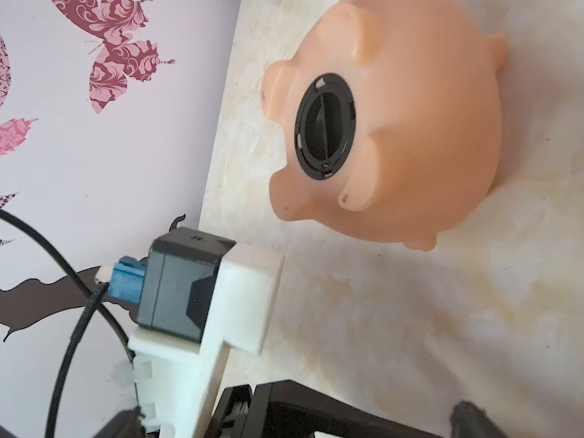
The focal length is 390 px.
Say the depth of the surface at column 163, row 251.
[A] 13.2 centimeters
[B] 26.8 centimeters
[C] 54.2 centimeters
A
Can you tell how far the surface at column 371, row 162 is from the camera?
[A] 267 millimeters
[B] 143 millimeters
B
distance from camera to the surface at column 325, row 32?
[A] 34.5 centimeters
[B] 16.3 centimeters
B
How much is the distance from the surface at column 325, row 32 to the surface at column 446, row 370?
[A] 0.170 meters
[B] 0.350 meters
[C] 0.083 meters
A
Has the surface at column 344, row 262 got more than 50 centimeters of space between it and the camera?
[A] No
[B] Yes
A
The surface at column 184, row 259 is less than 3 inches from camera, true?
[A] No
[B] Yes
A
